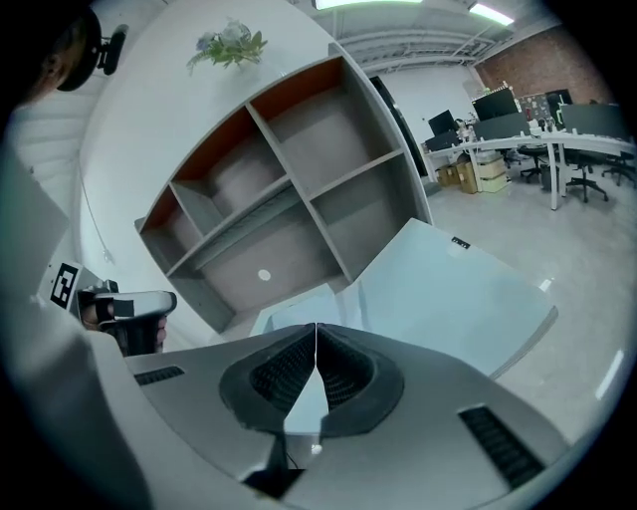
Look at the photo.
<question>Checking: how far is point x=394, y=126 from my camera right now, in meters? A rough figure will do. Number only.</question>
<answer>0.26</answer>
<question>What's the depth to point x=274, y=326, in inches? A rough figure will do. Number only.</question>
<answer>15</answer>
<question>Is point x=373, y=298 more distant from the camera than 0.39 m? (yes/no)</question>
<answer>No</answer>
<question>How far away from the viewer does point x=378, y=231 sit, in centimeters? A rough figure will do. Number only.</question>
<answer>48</answer>
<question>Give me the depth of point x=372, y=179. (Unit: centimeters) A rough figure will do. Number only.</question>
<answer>42</answer>
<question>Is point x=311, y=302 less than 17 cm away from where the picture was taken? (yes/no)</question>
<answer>No</answer>
